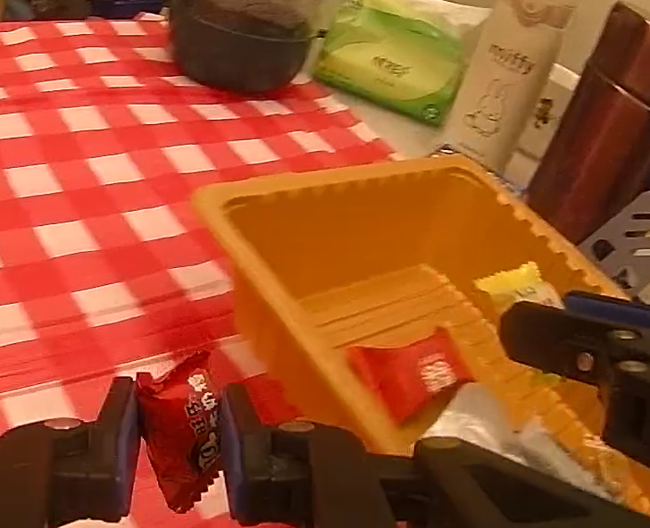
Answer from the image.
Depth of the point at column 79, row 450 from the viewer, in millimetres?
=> Approx. 100 mm.
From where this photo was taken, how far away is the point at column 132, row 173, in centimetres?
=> Approx. 40.2 cm.
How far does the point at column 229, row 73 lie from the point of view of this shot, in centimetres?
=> Approx. 51.6 cm.
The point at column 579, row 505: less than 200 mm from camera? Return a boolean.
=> True
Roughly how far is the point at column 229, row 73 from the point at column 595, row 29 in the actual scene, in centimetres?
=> Approx. 84.0 cm.
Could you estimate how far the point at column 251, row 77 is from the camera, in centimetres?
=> Approx. 52.2 cm.
